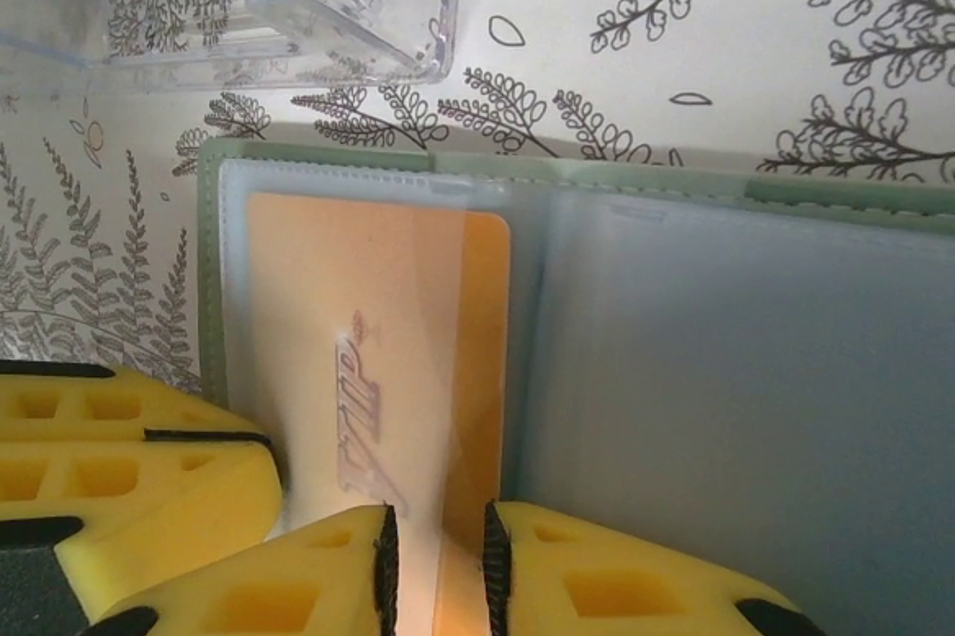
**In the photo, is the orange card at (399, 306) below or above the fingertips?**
Above

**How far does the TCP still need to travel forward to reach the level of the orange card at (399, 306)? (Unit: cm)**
1.8cm

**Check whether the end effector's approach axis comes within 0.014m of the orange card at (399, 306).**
No

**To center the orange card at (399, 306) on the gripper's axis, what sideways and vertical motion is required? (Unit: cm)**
0.7cm to the left / 2.8cm up

